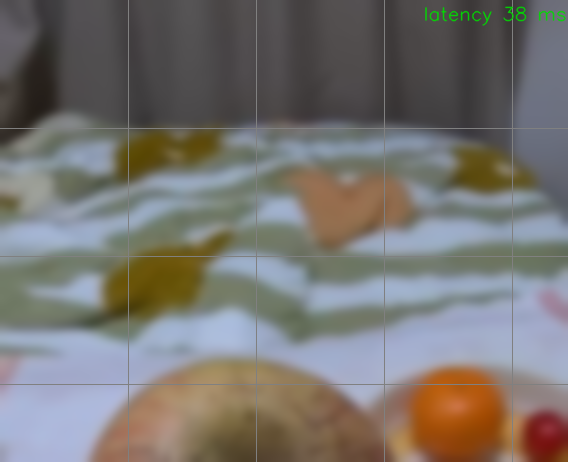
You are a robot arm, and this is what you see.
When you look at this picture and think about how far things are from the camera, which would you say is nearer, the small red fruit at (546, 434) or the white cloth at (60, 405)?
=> the small red fruit
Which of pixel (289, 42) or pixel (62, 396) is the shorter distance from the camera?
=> pixel (62, 396)
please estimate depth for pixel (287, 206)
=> 37.6 inches
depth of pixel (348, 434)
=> 4.7 inches
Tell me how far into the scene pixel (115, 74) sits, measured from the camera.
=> 56.5 inches
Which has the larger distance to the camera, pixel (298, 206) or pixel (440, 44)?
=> pixel (440, 44)
